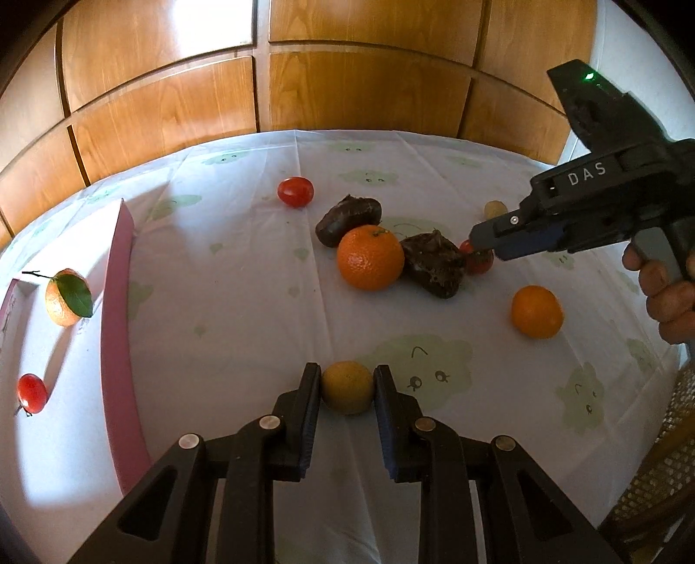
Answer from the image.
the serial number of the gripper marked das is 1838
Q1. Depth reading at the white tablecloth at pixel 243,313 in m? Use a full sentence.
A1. From the viewpoint of this photo, the white tablecloth at pixel 243,313 is 0.142 m away.

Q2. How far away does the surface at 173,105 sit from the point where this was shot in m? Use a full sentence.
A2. The camera's distance to the surface at 173,105 comes out to 0.269 m.

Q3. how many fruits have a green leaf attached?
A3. just one

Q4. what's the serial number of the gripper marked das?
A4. 1838

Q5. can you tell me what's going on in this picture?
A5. a gripper is holding a small tan round thing over a table with a patterned cloth, with oranges, small red fruits and dark wrinkled things around, a white and pink box on the left, and a second gripper held in from the right.

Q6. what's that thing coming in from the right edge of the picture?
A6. it's a black hand-held gripper with a hand holding it.

